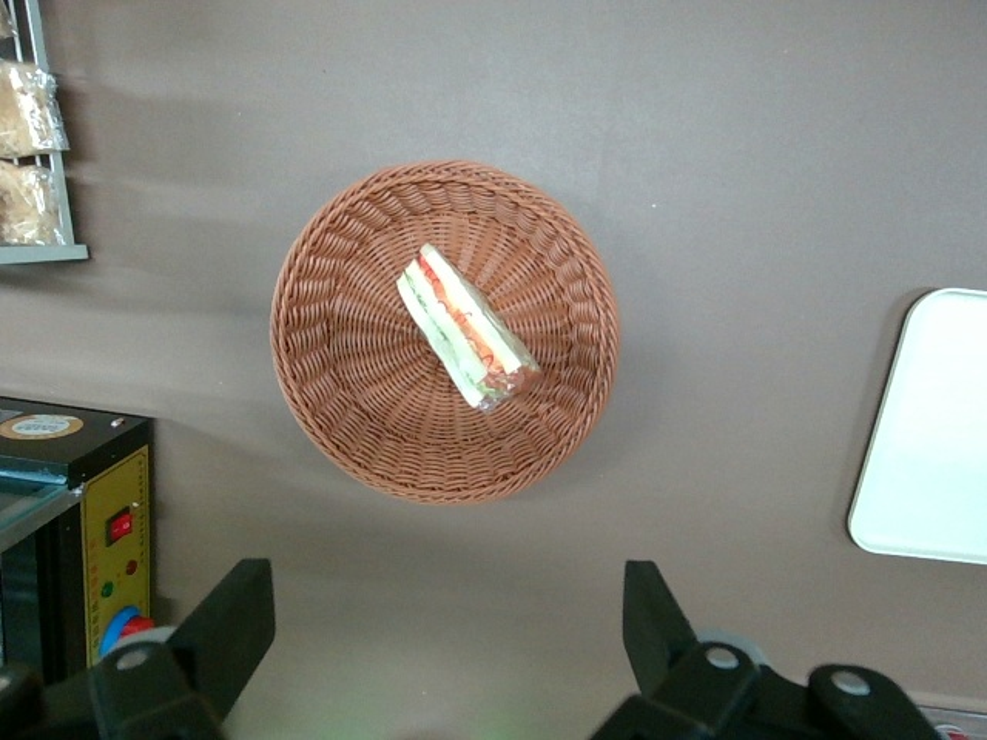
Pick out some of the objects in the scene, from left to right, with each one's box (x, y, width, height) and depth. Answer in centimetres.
- black and yellow machine: [0, 396, 153, 287], 49.1 cm
- brown wicker basket: [271, 160, 347, 344], 55.2 cm
- wrapped sandwich: [396, 244, 145, 168], 43.3 cm
- white tray: [848, 288, 139, 276], 58.1 cm

